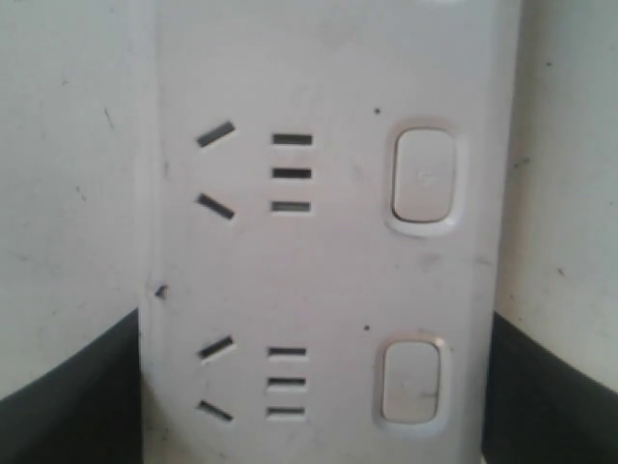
> Point x=322, y=347 is how far from point x=254, y=445? (in cm)
about 2.4 cm
> Give the depth of point x=550, y=193 relative to the camera. (in cm)
about 10.8 cm
> i need the depth for point x=254, y=445
(in cm)
about 9.4 cm
> For the log: distance between point x=112, y=310 and point x=75, y=71? (in cm)
about 5.5 cm
